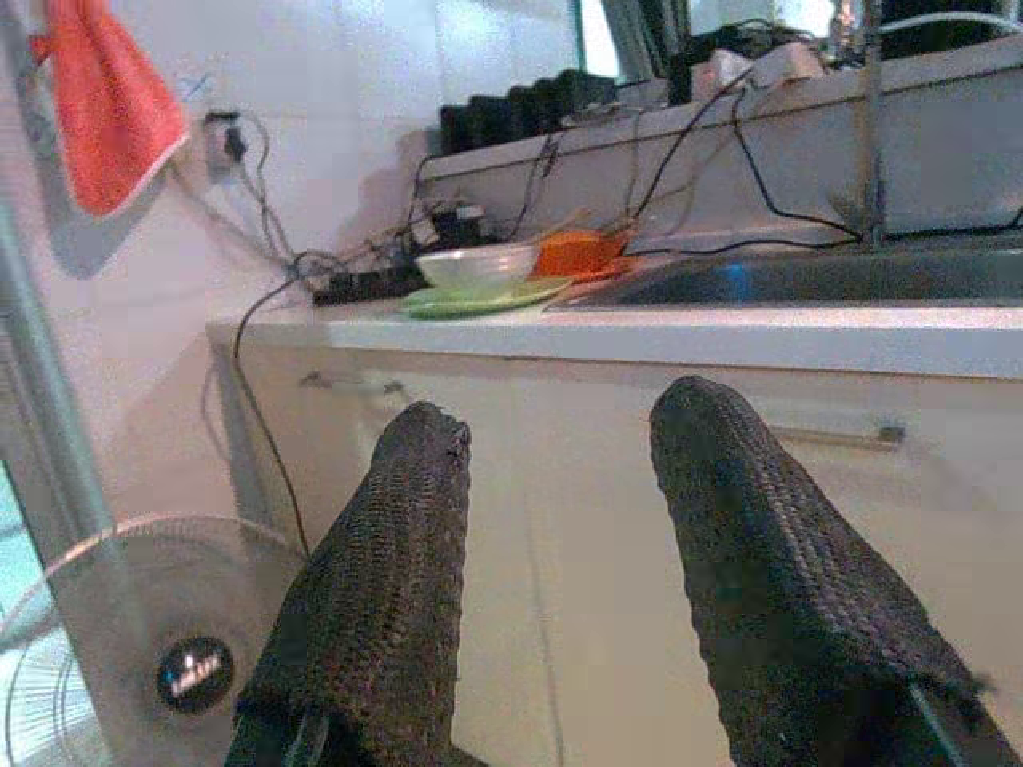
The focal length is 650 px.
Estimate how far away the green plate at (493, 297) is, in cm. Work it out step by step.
Physical span ≈ 19.7 cm
Endpoints: (401, 306), (557, 292)
Apparent span = √((557 - 401)² + (306 - 292)²) = 157 px
Distance = focal length · physical span / apparent span = 650 · 19.7 / 157 = 81.6 cm
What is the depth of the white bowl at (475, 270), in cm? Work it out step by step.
Physical span ≈ 13.4 cm
Endpoints: (426, 276), (533, 263)
Apparent span = √((533 - 426)² + (276 - 263)²) = 108 px
Distance = focal length · physical span / apparent span = 650 · 13.4 / 108 = 80.6 cm
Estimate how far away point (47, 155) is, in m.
0.892
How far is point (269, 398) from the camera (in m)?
1.016
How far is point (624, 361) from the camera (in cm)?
60.2
